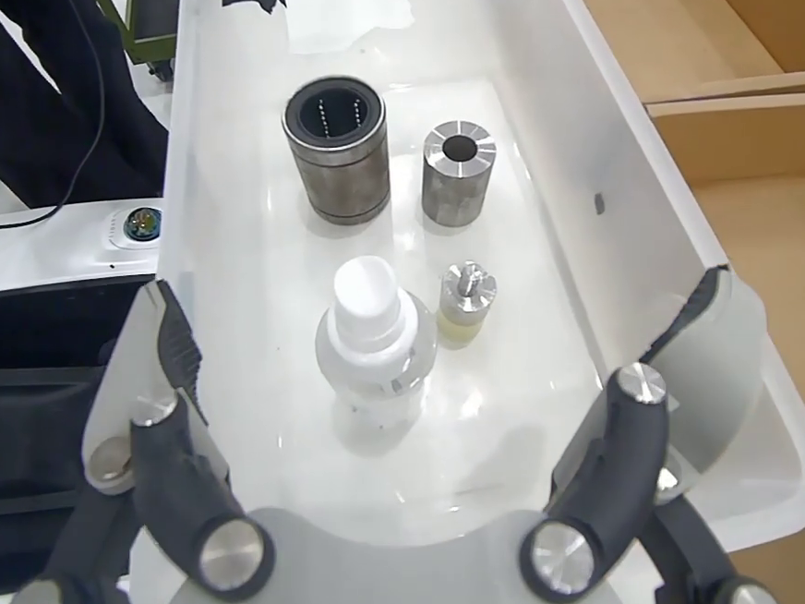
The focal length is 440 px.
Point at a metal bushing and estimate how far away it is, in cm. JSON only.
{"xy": [327, 160], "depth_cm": 20.9}
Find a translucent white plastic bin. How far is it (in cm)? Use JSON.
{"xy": [474, 25], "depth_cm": 28.1}
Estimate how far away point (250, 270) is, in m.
0.251
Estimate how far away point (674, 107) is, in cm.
22.0
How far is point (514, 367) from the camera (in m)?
0.229
